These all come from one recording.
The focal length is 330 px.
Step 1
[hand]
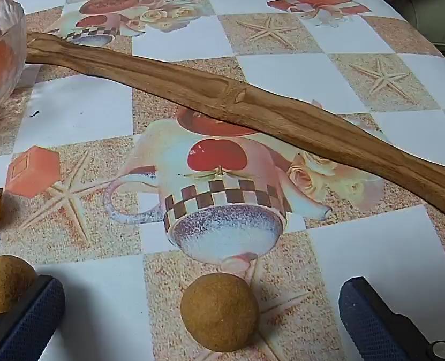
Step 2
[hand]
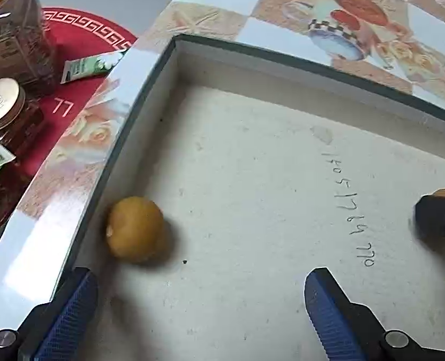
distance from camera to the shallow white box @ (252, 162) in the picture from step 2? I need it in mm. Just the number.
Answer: 167
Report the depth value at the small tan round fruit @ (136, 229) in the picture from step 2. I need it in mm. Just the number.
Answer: 126
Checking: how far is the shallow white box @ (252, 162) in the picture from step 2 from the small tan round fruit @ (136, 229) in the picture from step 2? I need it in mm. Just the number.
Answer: 70
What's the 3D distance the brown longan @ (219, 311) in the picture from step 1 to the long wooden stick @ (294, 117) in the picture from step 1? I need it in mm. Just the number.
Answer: 102
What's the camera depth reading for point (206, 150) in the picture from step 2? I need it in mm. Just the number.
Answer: 168
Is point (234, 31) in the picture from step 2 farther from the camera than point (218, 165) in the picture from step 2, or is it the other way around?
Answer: point (234, 31) in the picture from step 2
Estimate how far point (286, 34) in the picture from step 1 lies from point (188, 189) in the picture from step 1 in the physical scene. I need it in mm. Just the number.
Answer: 155
